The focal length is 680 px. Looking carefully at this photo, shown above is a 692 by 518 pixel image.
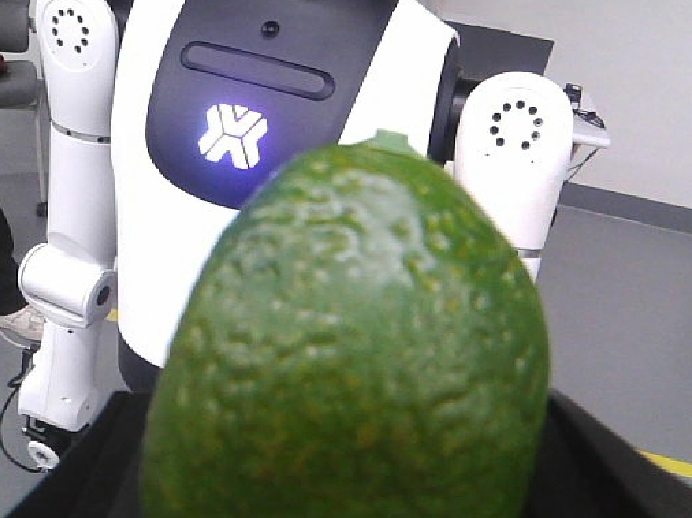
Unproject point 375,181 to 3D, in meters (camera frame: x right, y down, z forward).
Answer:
(0.004, -0.011, 0.092)

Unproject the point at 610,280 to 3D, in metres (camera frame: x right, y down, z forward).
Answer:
(1.106, 0.092, 2.866)

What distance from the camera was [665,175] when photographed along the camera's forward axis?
3.32 meters

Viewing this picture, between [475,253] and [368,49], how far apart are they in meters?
0.50

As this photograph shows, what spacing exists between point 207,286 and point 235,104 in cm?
48.4

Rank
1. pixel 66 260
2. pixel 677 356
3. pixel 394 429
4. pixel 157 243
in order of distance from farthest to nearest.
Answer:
pixel 677 356 > pixel 66 260 > pixel 157 243 > pixel 394 429

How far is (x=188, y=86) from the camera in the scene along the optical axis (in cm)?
56.2

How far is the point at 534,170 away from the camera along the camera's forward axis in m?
0.57

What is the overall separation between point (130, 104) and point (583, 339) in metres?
2.17

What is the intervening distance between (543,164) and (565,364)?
73.98 inches

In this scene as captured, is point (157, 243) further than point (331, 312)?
Yes

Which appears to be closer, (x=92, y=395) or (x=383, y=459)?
(x=383, y=459)

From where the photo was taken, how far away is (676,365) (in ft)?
7.86

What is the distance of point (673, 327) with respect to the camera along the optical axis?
8.580 ft

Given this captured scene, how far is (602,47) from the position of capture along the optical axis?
311.7 cm

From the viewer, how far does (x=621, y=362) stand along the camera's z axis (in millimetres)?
2362

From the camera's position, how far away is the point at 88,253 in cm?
78.6

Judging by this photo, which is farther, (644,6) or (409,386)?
(644,6)

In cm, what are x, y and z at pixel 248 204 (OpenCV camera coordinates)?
(-1.4, -0.8, 9.8)

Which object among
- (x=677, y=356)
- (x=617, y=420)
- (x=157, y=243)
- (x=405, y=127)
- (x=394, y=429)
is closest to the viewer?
(x=394, y=429)

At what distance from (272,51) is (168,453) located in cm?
51.2

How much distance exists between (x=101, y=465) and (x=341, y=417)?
40mm

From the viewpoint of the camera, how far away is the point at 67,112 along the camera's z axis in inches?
27.18
